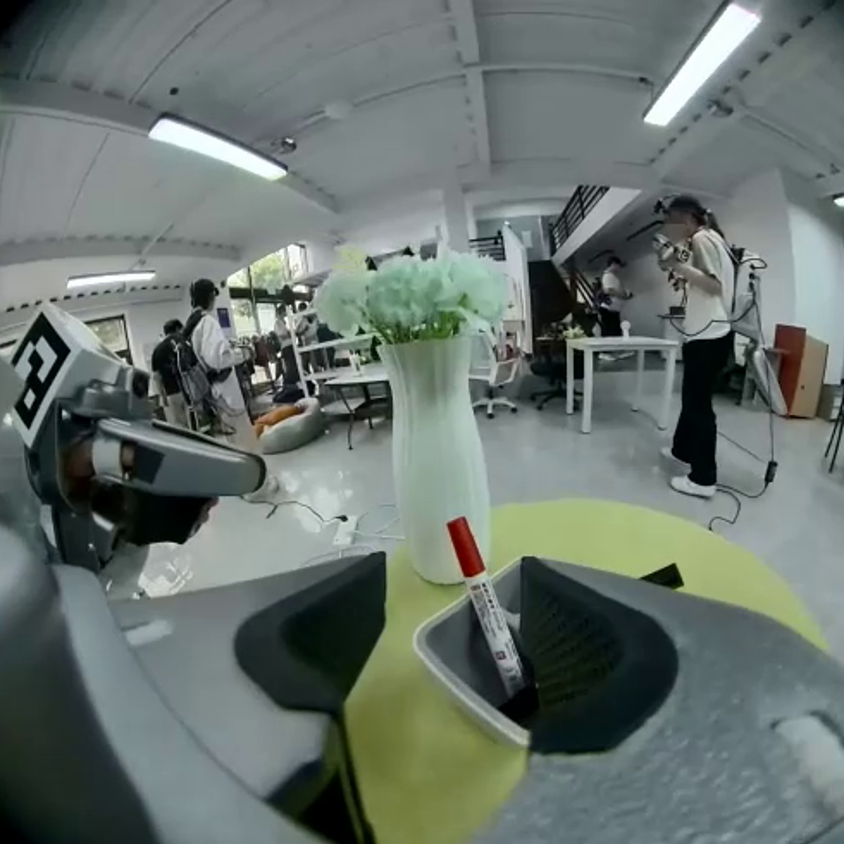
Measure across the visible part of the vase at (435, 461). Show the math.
True size ≈ 7.9 cm
Opposite edges: (394, 466), (483, 456)
Apparent size = √((483 - 394)² + (466 - 456)²) = 90 px
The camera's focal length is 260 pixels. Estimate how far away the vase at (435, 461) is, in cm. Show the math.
Distance from the camera = focal length × true size / apparent size = 260 × 7.9 / 90 = 22.8 cm
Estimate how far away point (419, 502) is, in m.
0.221
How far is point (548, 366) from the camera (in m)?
2.672
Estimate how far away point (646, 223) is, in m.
2.919
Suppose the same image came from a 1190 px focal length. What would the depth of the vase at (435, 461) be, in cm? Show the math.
Distance from the camera = focal length × true size / apparent size = 1190 × 7.9 / 90 = 104.5 cm
